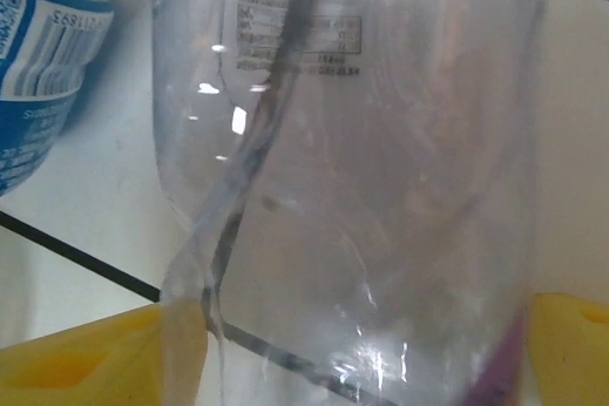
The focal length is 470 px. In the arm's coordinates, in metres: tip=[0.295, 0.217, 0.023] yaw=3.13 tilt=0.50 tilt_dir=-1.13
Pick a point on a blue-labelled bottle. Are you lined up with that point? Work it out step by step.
Blue-labelled bottle: pixel (27, 87)
Going straight down, the gripper lands at: (376, 302)
Error right in the image ≈ -0.058 m
Error up in the image ≈ 0.047 m
Image right, in the arm's axes = (cos(yaw), sin(yaw)) = (cos(3.13), sin(3.13)) = (-1.000, 0.012)
Image up, in the arm's axes = (-sin(yaw), cos(yaw)) = (-0.012, -1.000)
Move = error right · image right + error up · image up = -0.058 · (-1.000, 0.012) + 0.047 · (-0.012, -1.000) = (0.057, -0.048) m
Target = tip + move = (0.295, 0.217) + (0.057, -0.048) = (0.352, 0.169) m
Length of the move = √(0.057² + (-0.048)²) = 0.075 m
Lined up (within 0.02 m)? 0.075 ≥ 0.02, so no
